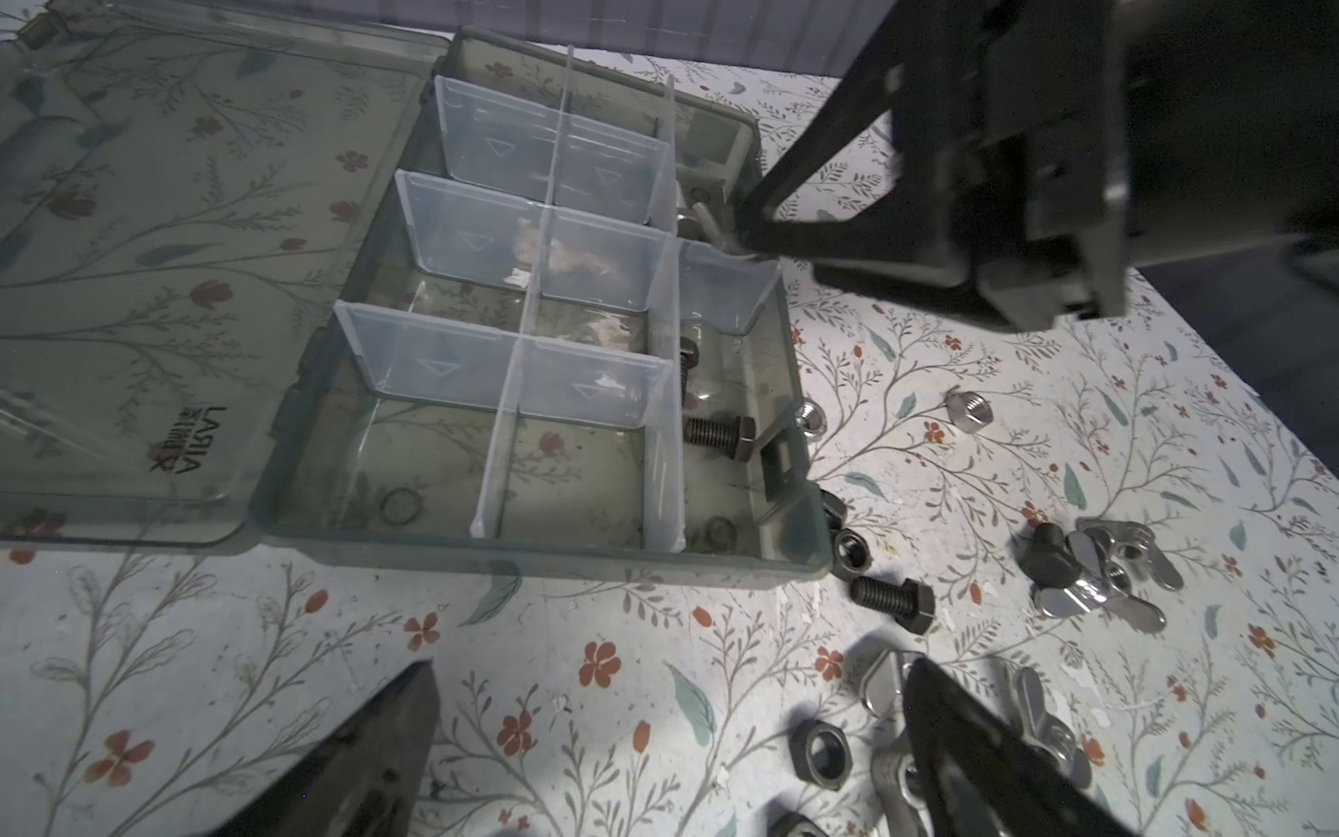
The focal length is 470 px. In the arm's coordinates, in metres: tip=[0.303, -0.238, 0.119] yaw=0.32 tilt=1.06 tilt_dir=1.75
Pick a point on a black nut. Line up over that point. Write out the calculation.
Black nut: at (820, 754)
Spot straight below the gripper: (595, 717)
Gap right in the picture: about 0.094 m
Gap up in the picture: about -0.012 m
Picture right, in the arm's axes = (cos(yaw), sin(yaw)) = (cos(0.32), sin(0.32)) = (0.949, 0.315)
Picture up, in the arm's axes = (-sin(yaw), cos(yaw)) = (-0.315, 0.949)
Move = gap right * picture right + gap up * picture up = 0.094 * (0.949, 0.315) + (-0.012) * (-0.315, 0.949) = (0.093, 0.018) m
New position = tip + move = (0.303, -0.238) + (0.093, 0.018) = (0.396, -0.220) m
Distance to move = sqrt(0.093^2 + 0.018^2) = 0.095 m
Lined up to begin with (within 0.02 m)? 0.095 >= 0.02, so no
